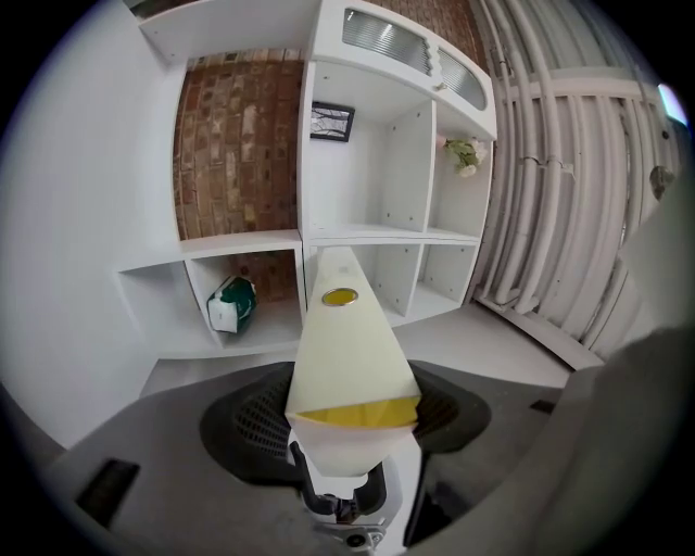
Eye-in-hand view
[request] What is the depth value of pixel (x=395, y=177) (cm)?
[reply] 51.7 centimeters
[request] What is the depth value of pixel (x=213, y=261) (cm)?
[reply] 38.7 centimeters
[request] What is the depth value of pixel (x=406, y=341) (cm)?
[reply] 92.5 centimeters
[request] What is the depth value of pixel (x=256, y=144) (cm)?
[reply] 45.0 centimeters
